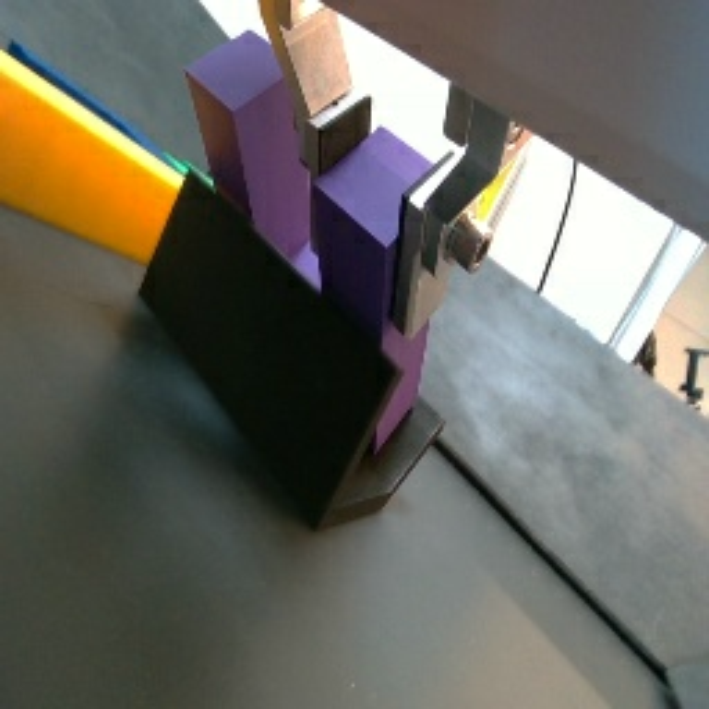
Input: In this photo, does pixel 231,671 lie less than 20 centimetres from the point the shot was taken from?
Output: Yes.
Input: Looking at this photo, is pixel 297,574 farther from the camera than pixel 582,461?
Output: No.
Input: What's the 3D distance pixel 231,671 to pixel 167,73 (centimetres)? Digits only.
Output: 53.2
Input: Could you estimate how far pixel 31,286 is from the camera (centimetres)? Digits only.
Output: 14.1
